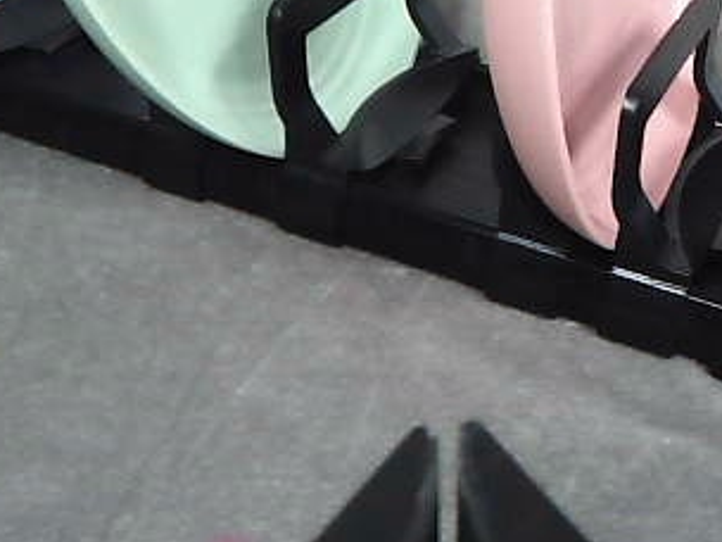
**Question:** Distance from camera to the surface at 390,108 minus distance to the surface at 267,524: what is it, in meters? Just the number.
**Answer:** 0.116

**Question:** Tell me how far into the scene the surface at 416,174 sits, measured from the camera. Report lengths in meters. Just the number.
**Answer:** 0.377

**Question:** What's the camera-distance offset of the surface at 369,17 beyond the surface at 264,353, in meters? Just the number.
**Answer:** 0.101

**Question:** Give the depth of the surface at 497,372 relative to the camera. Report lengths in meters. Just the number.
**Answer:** 0.308

